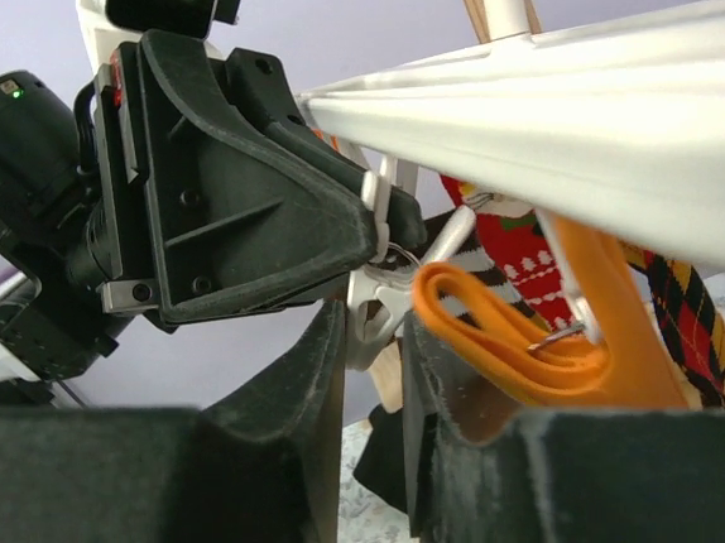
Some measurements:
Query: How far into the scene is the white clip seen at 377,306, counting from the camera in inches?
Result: 6.1
